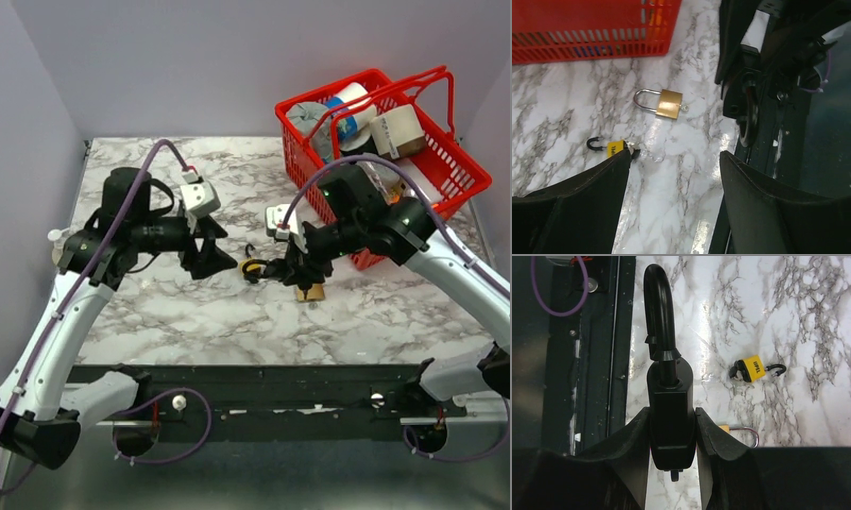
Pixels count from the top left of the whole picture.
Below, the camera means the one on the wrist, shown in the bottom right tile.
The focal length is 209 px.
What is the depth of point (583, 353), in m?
0.410
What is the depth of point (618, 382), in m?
0.414
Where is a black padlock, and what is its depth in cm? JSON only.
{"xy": [671, 396], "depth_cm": 9.8}
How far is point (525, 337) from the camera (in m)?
0.407
